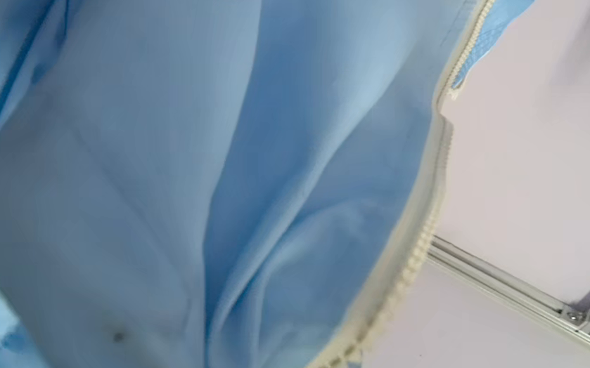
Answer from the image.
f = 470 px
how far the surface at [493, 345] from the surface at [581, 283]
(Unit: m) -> 0.162 m or so.
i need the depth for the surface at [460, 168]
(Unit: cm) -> Estimated at 82.7 cm.
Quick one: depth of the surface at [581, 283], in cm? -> The camera is 86.1 cm from the surface at [581, 283].
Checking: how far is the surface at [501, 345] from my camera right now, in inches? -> It's 35.3 in away.
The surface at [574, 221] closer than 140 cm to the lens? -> Yep.
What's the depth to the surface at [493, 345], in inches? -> It's 35.3 in away.
